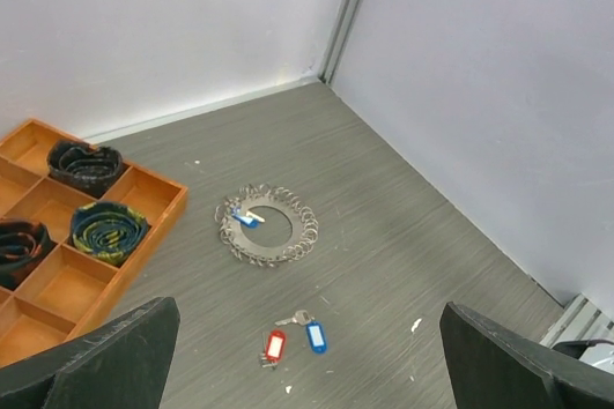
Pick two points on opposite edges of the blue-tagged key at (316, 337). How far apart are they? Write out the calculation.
Physical span ≈ 4.8 cm
Edge pixels: (312, 321), (321, 354)
Apparent span = √((321 − 312)² + (354 − 321)²) = 34 px
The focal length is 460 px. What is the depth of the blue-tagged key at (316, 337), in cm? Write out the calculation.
Depth = focal length × physical span ÷ apparent span = 460 × 4.8 ÷ 34 = 64.9 cm
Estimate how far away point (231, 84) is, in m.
0.904
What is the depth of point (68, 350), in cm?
9.5
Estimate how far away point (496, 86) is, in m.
0.802
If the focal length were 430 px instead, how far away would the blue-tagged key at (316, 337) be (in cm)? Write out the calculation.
Depth = focal length × physical span ÷ apparent span = 430 × 4.8 ÷ 34 = 60.7 cm
